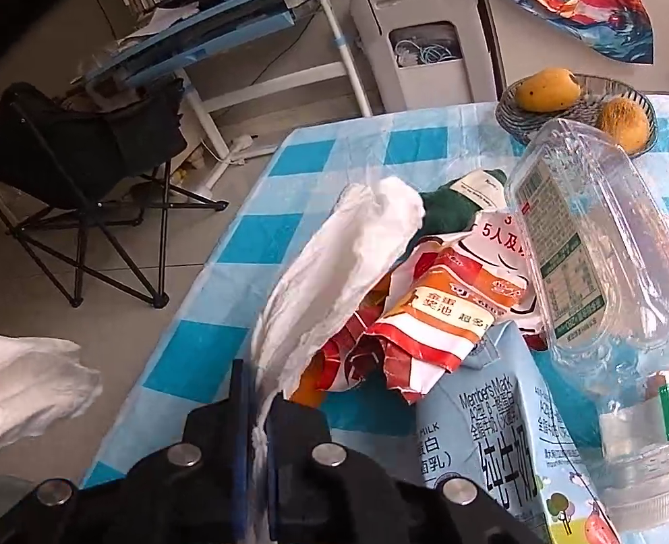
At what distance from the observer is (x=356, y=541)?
55mm

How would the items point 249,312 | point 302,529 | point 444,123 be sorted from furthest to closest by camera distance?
1. point 444,123
2. point 249,312
3. point 302,529

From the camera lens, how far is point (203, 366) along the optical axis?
23.7 cm

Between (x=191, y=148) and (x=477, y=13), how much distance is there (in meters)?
1.127

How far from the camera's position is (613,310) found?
13.0cm

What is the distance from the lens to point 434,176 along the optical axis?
310 millimetres

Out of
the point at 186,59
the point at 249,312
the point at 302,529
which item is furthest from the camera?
the point at 186,59

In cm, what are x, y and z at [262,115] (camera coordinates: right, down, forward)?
(-27.0, -62.2, 154.6)

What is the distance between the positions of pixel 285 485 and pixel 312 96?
1.538m

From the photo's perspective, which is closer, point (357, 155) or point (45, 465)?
point (357, 155)

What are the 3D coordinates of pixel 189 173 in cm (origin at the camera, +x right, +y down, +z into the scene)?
(-55.5, -38.5, 151.3)

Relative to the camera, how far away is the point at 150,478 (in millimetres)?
63

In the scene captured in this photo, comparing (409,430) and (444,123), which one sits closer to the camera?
(409,430)

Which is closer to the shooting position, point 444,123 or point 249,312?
point 249,312

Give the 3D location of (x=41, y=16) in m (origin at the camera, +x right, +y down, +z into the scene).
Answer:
(-1.324, -1.251, 1.329)

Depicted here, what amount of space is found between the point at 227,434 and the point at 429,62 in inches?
48.84

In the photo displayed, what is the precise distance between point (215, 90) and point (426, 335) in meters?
1.594

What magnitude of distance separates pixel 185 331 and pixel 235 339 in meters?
0.043

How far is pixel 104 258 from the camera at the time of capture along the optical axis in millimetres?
1301

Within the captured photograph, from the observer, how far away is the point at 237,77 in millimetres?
1421

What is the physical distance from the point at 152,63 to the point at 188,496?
4.229ft

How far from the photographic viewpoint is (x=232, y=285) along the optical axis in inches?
11.25

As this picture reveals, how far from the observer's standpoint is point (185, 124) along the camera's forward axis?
1404 mm
